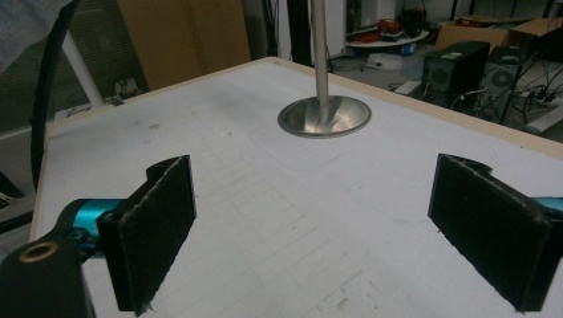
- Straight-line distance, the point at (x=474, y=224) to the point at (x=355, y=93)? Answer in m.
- approx. 0.475 metres
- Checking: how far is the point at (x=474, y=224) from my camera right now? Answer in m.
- approx. 0.075 metres
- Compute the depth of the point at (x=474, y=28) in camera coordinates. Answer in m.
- approx. 2.265 metres
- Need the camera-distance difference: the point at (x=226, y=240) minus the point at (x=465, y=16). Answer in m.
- approx. -2.690 metres
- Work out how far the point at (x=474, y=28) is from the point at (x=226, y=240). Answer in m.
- approx. 2.777 metres
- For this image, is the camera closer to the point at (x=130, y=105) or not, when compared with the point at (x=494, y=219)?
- no
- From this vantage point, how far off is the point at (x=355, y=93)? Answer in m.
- approx. 0.523 metres
